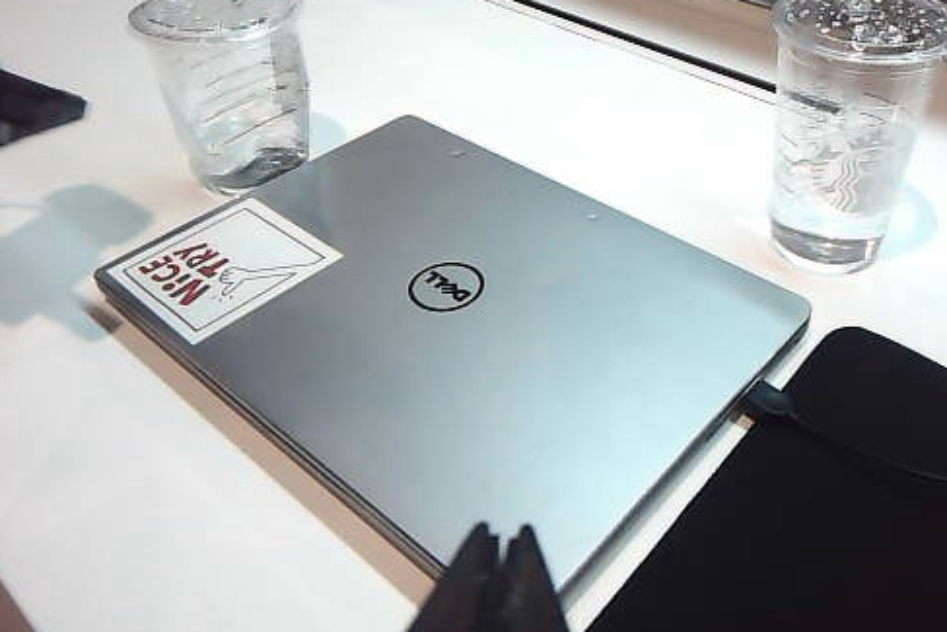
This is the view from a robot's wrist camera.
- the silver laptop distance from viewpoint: 45 cm
